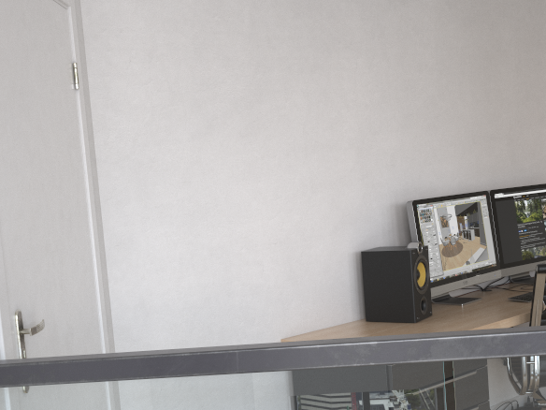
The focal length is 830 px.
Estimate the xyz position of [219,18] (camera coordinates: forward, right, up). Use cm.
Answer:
(340, -22, 75)

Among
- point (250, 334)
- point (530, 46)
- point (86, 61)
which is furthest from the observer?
point (530, 46)

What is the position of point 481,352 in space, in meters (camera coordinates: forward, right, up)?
(1.64, 0.41, -0.29)

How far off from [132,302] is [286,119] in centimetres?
110

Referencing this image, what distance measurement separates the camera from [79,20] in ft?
9.66

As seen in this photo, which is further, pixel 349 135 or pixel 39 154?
pixel 349 135

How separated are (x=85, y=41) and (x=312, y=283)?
57.4 inches

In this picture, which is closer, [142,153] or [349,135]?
[142,153]

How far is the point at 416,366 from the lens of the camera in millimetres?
1667

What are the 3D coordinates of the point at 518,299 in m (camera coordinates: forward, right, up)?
(4.09, 1.18, -0.46)

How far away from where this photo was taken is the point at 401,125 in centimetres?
415

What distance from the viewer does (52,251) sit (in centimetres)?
238

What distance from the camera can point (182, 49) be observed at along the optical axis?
3.27 metres

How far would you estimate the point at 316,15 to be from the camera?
3779mm

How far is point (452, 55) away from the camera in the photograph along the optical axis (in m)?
4.45

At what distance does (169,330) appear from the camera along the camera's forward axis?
318 cm

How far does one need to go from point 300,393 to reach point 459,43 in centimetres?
320

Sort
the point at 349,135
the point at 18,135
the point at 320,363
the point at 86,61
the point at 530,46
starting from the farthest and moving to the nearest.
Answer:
the point at 530,46 > the point at 349,135 > the point at 86,61 > the point at 18,135 > the point at 320,363

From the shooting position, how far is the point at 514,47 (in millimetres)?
4838

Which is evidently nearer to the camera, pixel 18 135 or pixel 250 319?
pixel 18 135

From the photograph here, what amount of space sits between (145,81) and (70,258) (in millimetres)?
879

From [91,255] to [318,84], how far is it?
146cm

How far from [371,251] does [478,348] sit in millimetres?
2165
